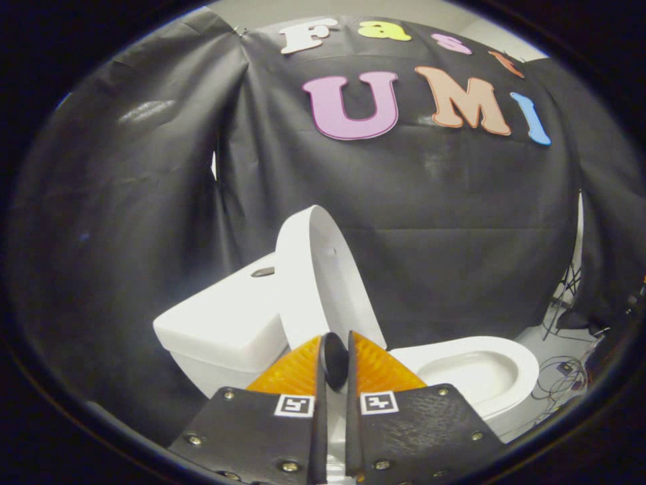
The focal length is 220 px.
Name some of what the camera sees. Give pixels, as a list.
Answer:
- small dark rounded handle (334, 356)
- white toilet lid (321, 282)
- white tank (224, 324)
- thin stand (564, 302)

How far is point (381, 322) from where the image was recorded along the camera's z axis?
2.383 feet

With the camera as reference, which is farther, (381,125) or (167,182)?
(381,125)

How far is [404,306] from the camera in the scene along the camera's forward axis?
69.5 centimetres

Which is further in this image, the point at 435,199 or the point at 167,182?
the point at 435,199

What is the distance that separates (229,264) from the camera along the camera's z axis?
2.293 ft

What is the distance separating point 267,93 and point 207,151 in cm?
35.4

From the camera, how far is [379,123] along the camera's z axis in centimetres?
60.3

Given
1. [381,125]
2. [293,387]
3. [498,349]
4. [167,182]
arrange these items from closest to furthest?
[293,387], [498,349], [167,182], [381,125]

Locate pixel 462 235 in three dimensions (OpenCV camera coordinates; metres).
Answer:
(0.448, -0.031, 0.609)

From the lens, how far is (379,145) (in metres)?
0.622

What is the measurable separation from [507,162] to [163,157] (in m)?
1.134

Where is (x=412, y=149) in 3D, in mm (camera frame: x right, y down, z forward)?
(276, -341, 602)

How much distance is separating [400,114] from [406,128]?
6.4cm

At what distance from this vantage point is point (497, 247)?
22.94 inches

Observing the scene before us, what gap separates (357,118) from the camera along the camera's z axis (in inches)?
24.20

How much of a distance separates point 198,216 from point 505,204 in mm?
1019

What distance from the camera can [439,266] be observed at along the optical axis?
0.643 metres
